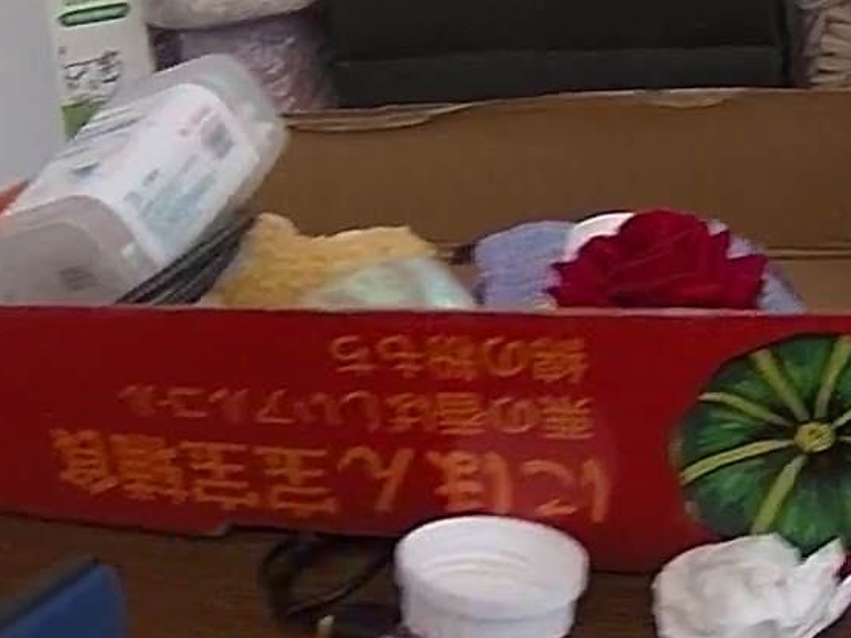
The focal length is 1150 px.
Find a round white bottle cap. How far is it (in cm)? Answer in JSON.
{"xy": [493, 586], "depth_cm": 23.9}
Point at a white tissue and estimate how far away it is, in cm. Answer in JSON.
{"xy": [742, 600], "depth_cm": 23.1}
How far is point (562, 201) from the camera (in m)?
0.473
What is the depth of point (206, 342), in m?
0.269
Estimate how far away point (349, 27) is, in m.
0.649
